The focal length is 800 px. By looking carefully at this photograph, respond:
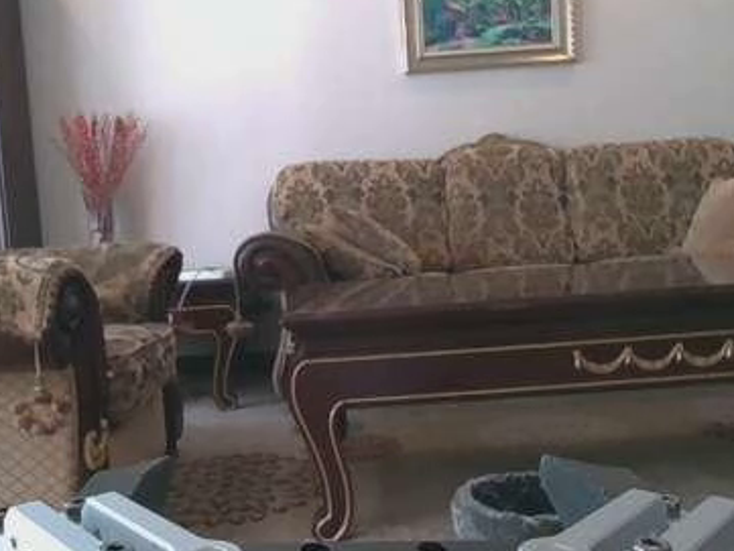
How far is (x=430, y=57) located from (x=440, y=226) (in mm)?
823

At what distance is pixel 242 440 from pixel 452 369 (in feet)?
3.552

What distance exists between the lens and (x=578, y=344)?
1.698 m

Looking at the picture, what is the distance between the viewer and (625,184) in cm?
345.2

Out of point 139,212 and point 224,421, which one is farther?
point 139,212

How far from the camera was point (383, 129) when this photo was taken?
371.1 centimetres

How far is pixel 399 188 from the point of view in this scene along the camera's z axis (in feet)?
11.276

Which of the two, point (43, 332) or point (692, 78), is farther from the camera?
point (692, 78)

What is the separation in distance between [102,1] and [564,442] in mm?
2784

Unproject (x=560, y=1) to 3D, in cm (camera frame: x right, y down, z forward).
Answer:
(86.9, -124.4, 370.3)

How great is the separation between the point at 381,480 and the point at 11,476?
0.949 meters

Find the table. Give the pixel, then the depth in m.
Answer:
(617, 338), 1.702 m

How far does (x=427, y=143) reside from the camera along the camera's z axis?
3728 millimetres

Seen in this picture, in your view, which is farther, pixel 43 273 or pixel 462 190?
pixel 462 190

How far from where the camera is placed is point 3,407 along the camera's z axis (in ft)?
4.803

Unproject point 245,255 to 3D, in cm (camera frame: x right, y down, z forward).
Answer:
(-43.6, -7.1, 281.8)

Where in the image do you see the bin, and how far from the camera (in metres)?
(525, 503), 1.318 metres

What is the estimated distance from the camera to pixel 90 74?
3614 mm

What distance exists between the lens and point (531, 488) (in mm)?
1320
